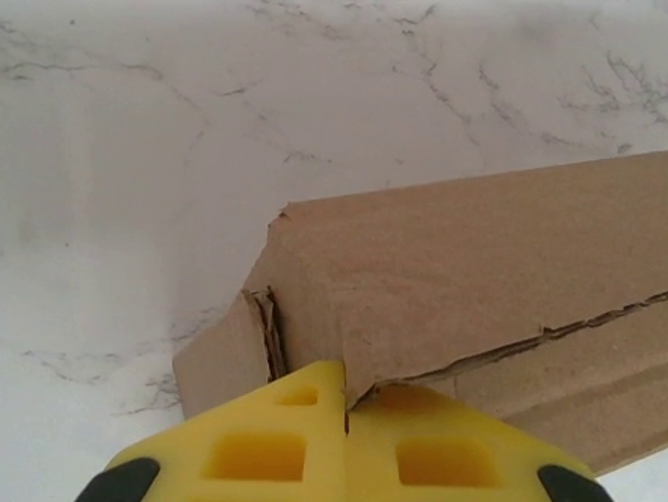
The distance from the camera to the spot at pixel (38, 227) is 24.0 cm.
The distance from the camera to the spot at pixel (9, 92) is 24.3 cm.
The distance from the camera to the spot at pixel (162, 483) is 6.2 cm.
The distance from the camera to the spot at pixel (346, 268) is 9.1 cm.
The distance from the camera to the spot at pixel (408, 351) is 7.8 cm.
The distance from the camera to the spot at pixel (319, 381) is 8.6 cm.
